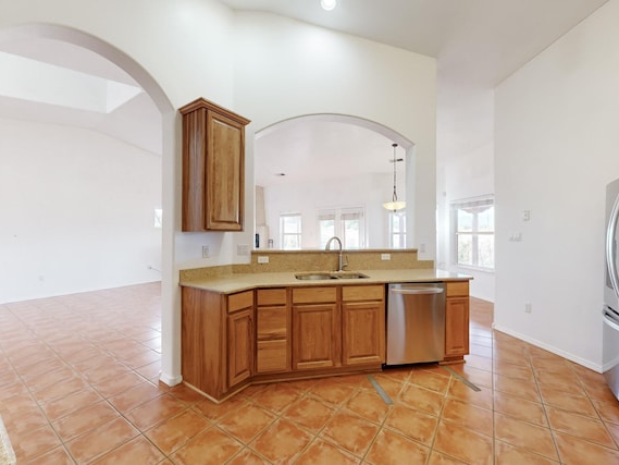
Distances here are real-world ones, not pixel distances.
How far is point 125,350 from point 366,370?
2446 mm

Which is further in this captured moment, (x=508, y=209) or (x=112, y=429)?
(x=508, y=209)

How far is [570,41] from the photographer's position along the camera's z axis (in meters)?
3.01

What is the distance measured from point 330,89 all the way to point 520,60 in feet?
7.33

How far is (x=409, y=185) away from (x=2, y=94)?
5811 millimetres

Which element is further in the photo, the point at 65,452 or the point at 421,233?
the point at 421,233

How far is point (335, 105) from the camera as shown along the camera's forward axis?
318 cm

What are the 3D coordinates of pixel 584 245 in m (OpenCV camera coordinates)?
(2.58, 0.12, 2.88)

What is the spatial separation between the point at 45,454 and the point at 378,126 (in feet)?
12.3

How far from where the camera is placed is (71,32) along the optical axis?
1.84m

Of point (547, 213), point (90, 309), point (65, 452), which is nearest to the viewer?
point (65, 452)

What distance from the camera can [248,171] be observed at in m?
2.85

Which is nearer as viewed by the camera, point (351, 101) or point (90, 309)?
point (351, 101)

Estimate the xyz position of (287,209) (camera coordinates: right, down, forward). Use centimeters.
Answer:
(-70, -72, 932)

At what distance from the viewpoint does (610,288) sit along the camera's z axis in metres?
2.33

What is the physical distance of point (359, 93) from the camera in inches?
129

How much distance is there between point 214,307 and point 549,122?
382cm

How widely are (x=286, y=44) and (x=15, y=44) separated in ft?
9.54

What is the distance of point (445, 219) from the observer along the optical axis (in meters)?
6.84

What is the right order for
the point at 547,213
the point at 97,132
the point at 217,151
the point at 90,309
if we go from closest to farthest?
the point at 217,151
the point at 547,213
the point at 90,309
the point at 97,132

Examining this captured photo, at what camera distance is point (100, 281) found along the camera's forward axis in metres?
6.05

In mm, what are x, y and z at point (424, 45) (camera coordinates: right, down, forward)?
(1262, -2058, 3304)

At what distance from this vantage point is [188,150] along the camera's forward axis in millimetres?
2368
